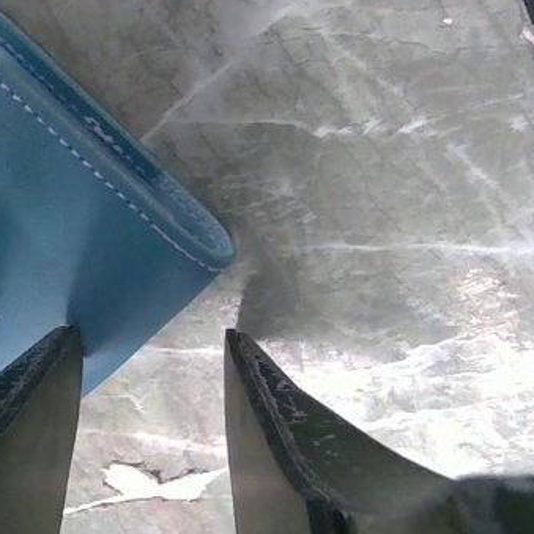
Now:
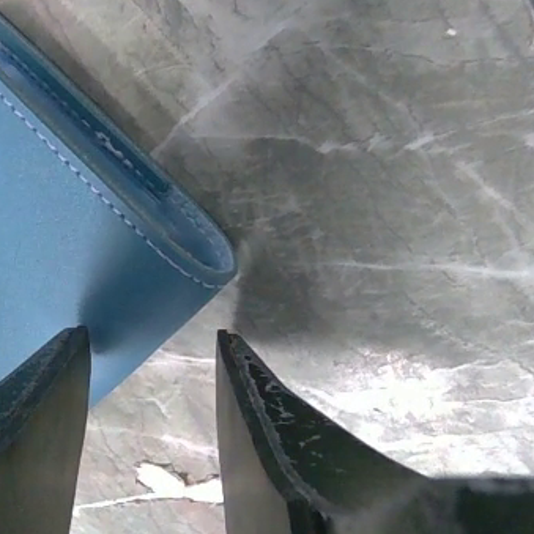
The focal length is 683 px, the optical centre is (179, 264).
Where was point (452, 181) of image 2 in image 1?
[442, 163]
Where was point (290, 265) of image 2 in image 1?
[279, 249]
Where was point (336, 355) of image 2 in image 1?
[321, 337]
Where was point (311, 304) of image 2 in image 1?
[298, 288]
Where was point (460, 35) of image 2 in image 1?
[456, 23]
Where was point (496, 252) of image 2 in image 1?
[481, 230]
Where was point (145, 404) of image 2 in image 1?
[118, 401]
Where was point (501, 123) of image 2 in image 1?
[490, 107]
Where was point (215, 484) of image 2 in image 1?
[190, 480]
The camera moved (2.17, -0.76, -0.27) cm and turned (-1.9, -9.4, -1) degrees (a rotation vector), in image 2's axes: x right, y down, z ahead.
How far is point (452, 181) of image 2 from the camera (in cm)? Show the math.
Same point in image 1: (442, 163)
Lens distortion: small
Without the rotation = (442, 163) rotated by (1.9, 9.4, 1) degrees = (585, 136)
Parallax in x = 585 - 452 = 133 px
Pixels from centre = 585 - 179 = 406 px
Depth = (focal length * move right - pixels from centre * move ahead) / parallax = (683 * 2.17 - 406 * (-0.27)) / 133 = (1482.11 - (-109.62)) / 133 = 1591.73 / 133 = 12.0 cm
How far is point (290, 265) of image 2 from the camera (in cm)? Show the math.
Same point in image 1: (279, 249)
Lens distortion: small
Without the rotation = (279, 249) rotated by (1.9, 9.4, 1) degrees = (398, 228)
Parallax in x = 398 - 290 = 108 px
Pixels from centre = 398 - 179 = 219 px
Depth = (focal length * move right - pixels from centre * move ahead) / parallax = (683 * 2.17 - 219 * (-0.27)) / 108 = (1482.11 - (-59.13)) / 108 = 1541.24 / 108 = 14.3 cm
